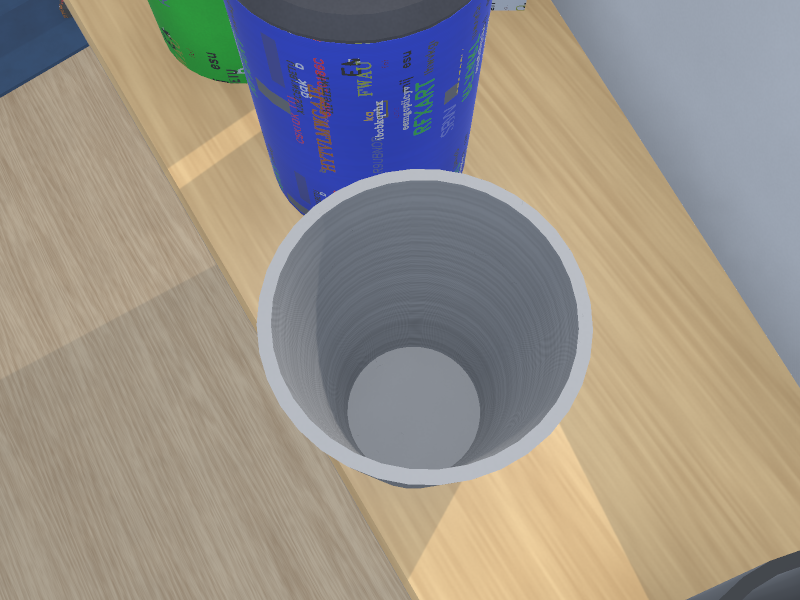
> If I'm looking through this camera, how far away is the spot at (716, 598)?
15.5cm
> At what distance from the camera does the spot at (155, 188) appear?
135.6cm
> For this image, determine the depth of the cup seen at (424, 327).
23.4cm
> Determine whether the spot at (500, 461) or the spot at (762, 156) is closer to the camera.
The spot at (500, 461)
> How far back from the lens is the spot at (484, 514)?
23.1cm
> In terms of distance to the camera, which is greater: the spot at (185, 79) or the spot at (277, 160)?
The spot at (185, 79)
> How far is the spot at (762, 156) away from the cup seen at (424, 327)?
11.7cm
> Kindly provide the distance between the spot at (716, 598) and the spot at (484, 514).
8.7cm
